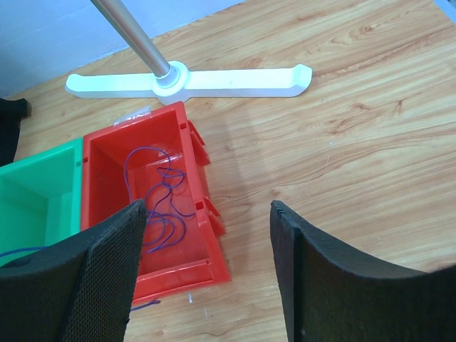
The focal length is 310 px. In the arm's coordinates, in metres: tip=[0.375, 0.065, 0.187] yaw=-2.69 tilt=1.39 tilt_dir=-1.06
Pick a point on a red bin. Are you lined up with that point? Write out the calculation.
Red bin: pixel (182, 267)
Where the gripper would land, going straight down: (267, 276)
Gap right in the picture ≈ -0.068 m
Gap up in the picture ≈ 0.003 m
Picture right, in the arm's axes = (cos(yaw), sin(yaw)) = (cos(-2.69), sin(-2.69)) = (-0.900, -0.436)
Picture up, in the arm's axes = (-sin(yaw), cos(yaw)) = (0.436, -0.900)
Move = gap right × picture right + gap up × picture up = -0.068 × (-0.900, -0.436) + 0.003 × (0.436, -0.900) = (0.063, 0.027) m
Goal = tip + move = (0.375, 0.065) + (0.063, 0.027) = (0.438, 0.092) m
Distance to move = √(0.063² + 0.027²) = 0.069 m
Lined up (within 0.02 m)? 0.069 ≥ 0.02, so no
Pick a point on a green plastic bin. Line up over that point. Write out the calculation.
Green plastic bin: pixel (33, 199)
Where the gripper would land, going straight down: (267, 276)
Gap right in the picture ≈ -0.285 m
Gap up in the picture ≈ 0.100 m
Picture right, in the arm's axes = (cos(yaw), sin(yaw)) = (cos(-2.69), sin(-2.69)) = (-0.900, -0.436)
Picture up, in the arm's axes = (-sin(yaw), cos(yaw)) = (0.436, -0.900)
Move = gap right × picture right + gap up × picture up = -0.285 × (-0.900, -0.436) + 0.100 × (0.436, -0.900) = (0.300, 0.034) m
Goal = tip + move = (0.375, 0.065) + (0.300, 0.034) = (0.675, 0.099) m
Distance to move = √(0.300² + 0.034²) = 0.302 m
Already lined up (within 0.02 m)? 0.302 ≥ 0.02, so no
